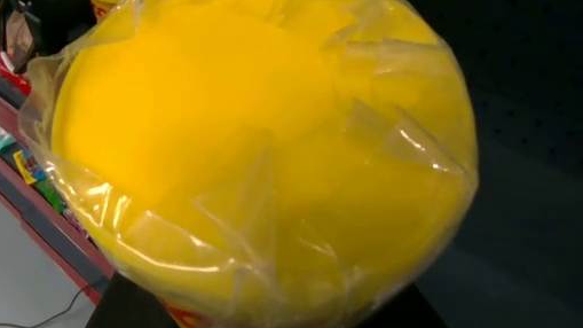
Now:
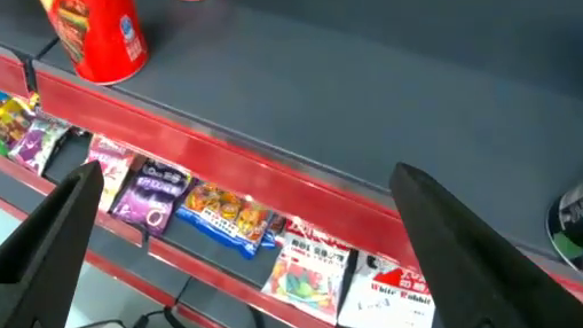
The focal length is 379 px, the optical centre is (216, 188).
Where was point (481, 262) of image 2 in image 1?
on the gripper
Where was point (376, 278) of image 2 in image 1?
out of view
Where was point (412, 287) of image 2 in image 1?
out of view
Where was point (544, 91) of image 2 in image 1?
out of view
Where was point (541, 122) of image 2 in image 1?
out of view
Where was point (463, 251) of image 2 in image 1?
on the gripper
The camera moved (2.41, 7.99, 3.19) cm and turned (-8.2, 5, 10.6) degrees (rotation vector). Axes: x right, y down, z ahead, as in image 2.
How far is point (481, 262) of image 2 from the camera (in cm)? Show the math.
In image 1: it moves with the camera, so can't triangulate
Estimated depth ≈ 8.3 cm
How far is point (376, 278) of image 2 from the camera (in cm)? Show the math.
In image 1: out of view, so can't triangulate
Estimated depth ≈ 59.2 cm
